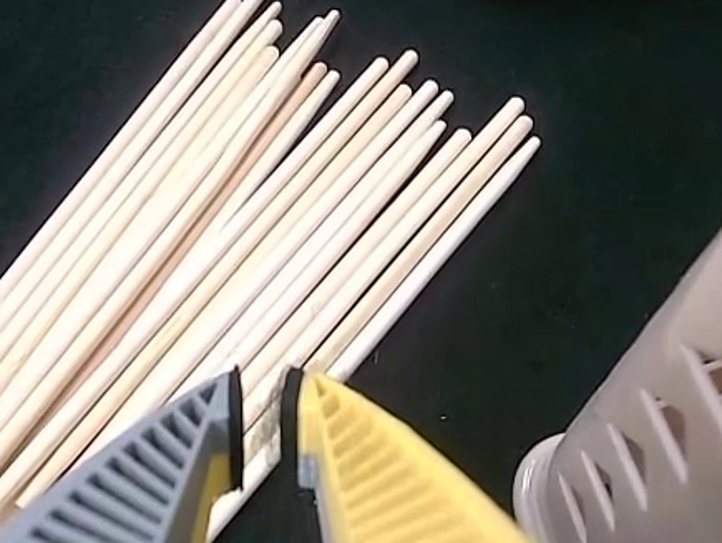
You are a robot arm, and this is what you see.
How far is the chopsticks located at 209,239 from me, looking through this camera?
22.7 cm
How far is point 518,78 from me, looking through this camera?
27.5 cm
How far is point 25,537 from me, looking through this camera?
9.1 cm
